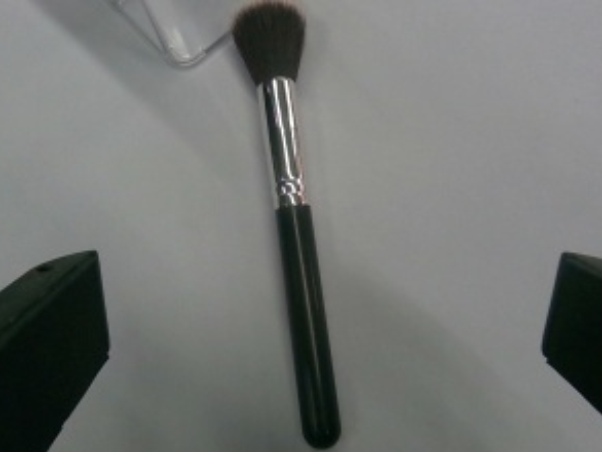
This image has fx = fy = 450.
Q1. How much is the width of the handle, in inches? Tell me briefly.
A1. About 0.4 inches, judging by the image.

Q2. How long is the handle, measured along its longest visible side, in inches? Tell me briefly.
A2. It measures roughly 3.0 inches.

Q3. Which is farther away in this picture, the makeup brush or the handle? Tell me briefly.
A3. The makeup brush is farther.

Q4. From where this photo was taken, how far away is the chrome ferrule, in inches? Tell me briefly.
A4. Its depth is about 6.3 inches.

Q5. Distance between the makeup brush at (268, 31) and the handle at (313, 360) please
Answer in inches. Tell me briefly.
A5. About 4.6 inches apart.

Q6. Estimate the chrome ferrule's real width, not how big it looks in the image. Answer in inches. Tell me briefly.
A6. Best guess: 0.5 inches.

